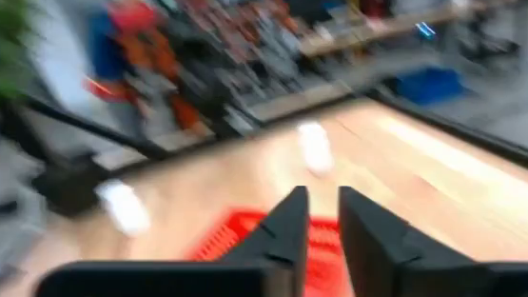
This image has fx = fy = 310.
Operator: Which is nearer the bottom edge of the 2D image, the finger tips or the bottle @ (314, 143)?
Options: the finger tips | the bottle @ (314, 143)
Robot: the finger tips
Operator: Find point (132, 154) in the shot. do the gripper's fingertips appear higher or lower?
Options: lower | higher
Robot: lower
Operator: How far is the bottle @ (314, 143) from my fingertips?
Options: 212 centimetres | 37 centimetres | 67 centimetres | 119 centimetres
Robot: 37 centimetres
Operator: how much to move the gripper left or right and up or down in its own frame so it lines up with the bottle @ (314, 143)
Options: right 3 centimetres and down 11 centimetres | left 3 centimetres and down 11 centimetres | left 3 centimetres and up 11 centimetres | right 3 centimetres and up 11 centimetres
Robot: right 3 centimetres and down 11 centimetres
